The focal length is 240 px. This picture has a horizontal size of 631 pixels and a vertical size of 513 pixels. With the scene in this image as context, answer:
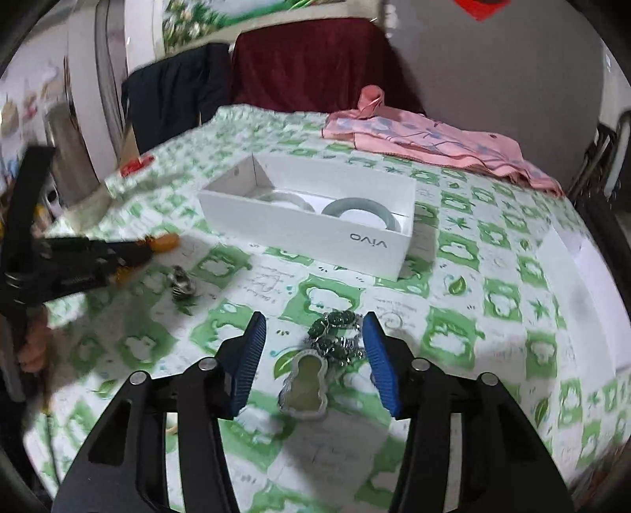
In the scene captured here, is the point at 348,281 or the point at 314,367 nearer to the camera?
the point at 314,367

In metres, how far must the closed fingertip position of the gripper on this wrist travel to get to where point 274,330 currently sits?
0.04

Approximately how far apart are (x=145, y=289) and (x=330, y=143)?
359 millimetres

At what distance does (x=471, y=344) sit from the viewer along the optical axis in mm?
135

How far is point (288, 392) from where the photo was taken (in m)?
0.11

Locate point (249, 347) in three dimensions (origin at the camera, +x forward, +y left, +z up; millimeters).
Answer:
(85, 24, -33)

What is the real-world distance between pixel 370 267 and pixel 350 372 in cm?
8.1

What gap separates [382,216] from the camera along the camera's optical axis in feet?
0.76

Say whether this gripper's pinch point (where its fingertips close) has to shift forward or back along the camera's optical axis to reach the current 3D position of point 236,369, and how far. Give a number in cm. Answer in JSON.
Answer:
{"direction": "back", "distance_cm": 6.0}

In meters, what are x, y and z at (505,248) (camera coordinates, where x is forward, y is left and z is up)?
(0.201, -0.207, 0.011)

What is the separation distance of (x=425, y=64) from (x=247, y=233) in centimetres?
74.0

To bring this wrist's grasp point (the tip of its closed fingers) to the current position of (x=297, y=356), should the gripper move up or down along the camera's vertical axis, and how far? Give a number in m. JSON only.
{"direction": "down", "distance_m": 0.021}

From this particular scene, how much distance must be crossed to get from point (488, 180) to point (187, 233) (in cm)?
44.8

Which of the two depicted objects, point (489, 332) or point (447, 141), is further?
point (447, 141)

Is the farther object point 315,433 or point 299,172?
point 299,172

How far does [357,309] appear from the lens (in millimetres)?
163

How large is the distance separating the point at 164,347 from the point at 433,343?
0.18 metres

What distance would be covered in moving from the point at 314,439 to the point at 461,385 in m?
0.09

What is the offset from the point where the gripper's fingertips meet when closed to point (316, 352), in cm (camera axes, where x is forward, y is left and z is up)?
(0.6, -0.1, -1.9)

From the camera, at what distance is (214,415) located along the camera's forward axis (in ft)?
0.17

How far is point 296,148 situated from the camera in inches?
14.82

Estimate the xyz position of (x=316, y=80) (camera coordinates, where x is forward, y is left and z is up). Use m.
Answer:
(0.497, -0.009, 0.455)

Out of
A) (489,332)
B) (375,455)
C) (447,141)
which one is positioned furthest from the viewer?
(447,141)

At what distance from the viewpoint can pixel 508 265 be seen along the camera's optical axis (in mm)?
184

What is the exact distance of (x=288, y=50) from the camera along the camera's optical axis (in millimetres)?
464

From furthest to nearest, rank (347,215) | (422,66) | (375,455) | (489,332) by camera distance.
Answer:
(422,66), (347,215), (489,332), (375,455)

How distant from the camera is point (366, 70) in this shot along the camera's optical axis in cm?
43.2
